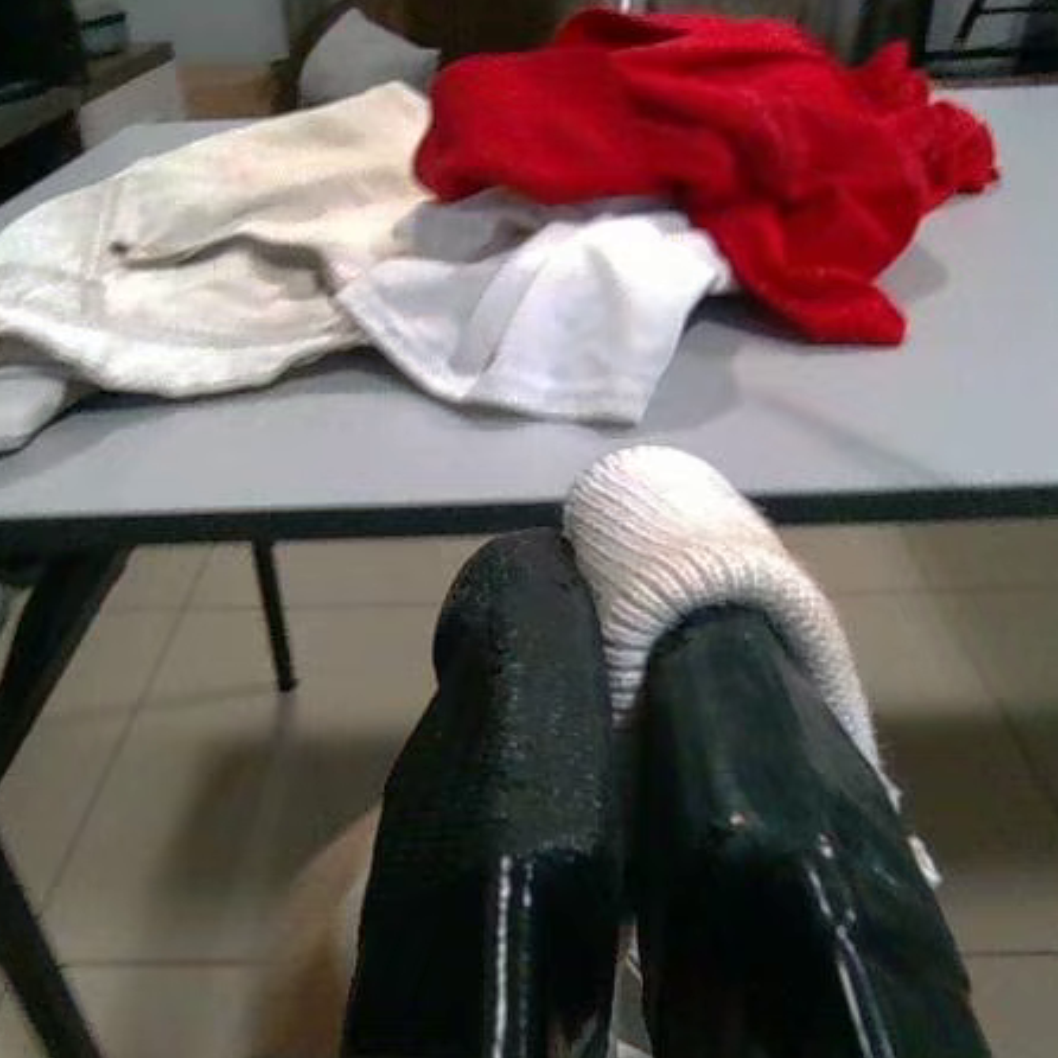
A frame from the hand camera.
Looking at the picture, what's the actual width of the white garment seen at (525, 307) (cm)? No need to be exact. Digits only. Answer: 15
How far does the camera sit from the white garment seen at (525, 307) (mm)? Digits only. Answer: 397
